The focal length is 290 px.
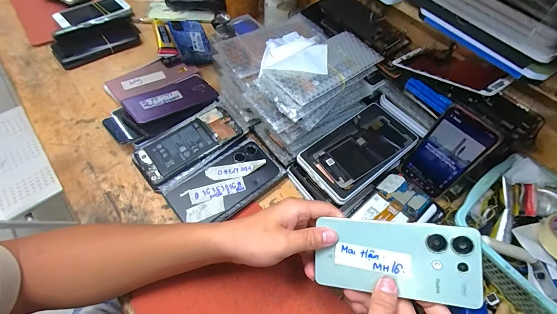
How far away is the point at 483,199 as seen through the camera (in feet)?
1.36

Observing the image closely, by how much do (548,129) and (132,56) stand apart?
2.376 feet

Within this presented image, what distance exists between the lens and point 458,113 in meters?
0.38

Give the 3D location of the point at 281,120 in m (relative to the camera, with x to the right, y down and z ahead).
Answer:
(0.004, -0.051, 0.400)

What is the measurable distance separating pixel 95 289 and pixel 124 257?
44 mm

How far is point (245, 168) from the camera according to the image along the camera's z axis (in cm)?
43.8

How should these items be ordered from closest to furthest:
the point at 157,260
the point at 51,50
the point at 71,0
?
1. the point at 157,260
2. the point at 51,50
3. the point at 71,0

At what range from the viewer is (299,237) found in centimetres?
30.2

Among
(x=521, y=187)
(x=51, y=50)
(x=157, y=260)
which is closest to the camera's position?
(x=157, y=260)

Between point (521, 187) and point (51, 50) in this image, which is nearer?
point (521, 187)

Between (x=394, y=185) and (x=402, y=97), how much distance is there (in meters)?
0.14

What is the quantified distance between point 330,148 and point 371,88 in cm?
12.7

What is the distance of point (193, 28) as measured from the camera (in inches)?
26.20

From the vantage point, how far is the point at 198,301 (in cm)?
35.2

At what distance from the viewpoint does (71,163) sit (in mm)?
442

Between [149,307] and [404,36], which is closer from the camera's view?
[149,307]

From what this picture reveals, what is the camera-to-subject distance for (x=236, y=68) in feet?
1.39

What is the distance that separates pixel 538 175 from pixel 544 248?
0.345 feet

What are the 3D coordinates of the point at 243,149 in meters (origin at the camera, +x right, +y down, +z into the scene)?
(-0.057, -0.012, 0.460)

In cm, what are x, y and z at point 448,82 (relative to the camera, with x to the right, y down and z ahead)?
(23.3, -10.1, 39.1)

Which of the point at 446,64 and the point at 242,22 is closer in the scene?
the point at 446,64

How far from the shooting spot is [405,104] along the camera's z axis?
458mm

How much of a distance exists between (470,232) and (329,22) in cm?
39.7
